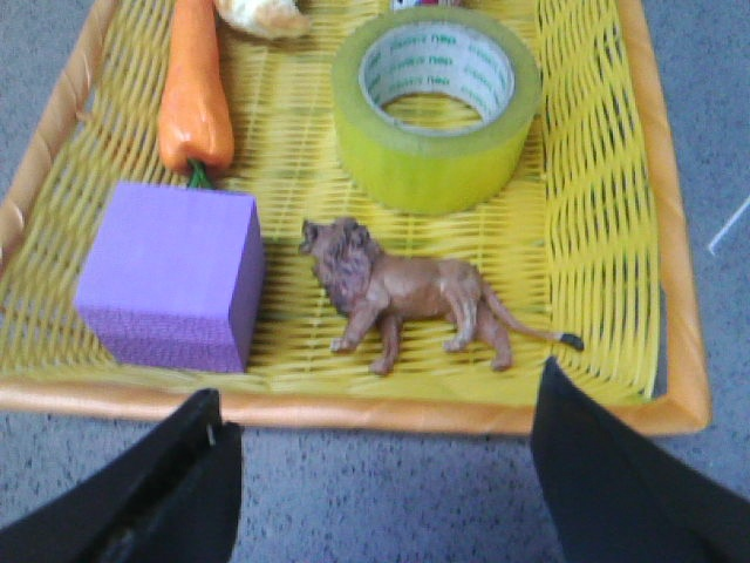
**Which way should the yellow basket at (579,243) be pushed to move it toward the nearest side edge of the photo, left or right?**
Right

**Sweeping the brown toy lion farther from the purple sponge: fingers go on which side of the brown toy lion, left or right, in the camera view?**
Left

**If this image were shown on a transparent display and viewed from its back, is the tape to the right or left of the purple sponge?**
Left

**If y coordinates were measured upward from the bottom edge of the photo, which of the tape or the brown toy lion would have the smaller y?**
The brown toy lion

